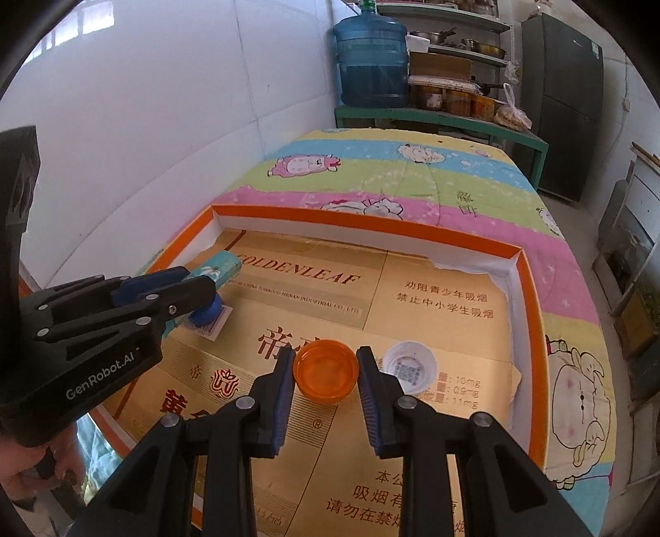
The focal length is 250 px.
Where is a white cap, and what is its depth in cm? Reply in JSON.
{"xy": [409, 364], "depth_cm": 13.2}
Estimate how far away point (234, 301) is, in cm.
18.5
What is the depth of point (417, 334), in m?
0.154
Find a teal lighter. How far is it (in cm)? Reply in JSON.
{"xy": [220, 266], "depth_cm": 17.1}
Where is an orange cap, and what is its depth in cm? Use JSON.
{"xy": [325, 369], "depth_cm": 11.5}
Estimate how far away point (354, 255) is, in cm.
21.1
